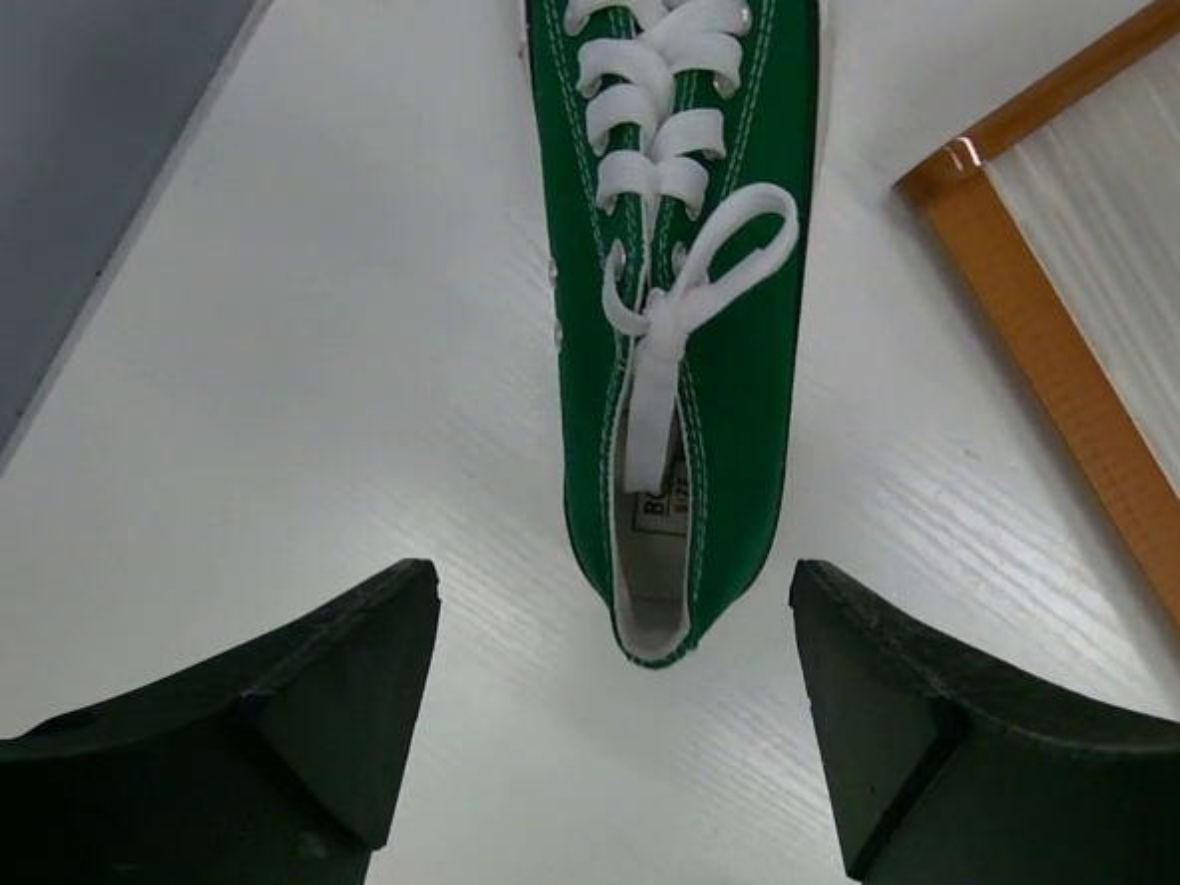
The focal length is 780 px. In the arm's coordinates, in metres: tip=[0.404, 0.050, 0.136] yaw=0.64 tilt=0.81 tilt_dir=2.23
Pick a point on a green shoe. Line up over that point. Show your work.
Green shoe: at (674, 104)
Spot straight below the gripper: (629, 529)
Offset right in the picture ~ 0.012 m
Offset up in the picture ~ 0.108 m
Picture right, in the arm's axes = (cos(yaw), sin(yaw)) = (cos(0.64), sin(0.64)) = (0.802, 0.597)
Picture up, in the arm's axes = (-sin(yaw), cos(yaw)) = (-0.597, 0.802)
Move = offset right * picture right + offset up * picture up = 0.012 * (0.802, 0.597) + 0.108 * (-0.597, 0.802) = (-0.055, 0.094) m
Goal = tip + move = (0.404, 0.050) + (-0.055, 0.094) = (0.349, 0.144) m
Distance to move = sqrt((-0.055)**2 + 0.094**2) = 0.109 m
Already lined up (within 0.02 m)? 0.109 >= 0.02, so no
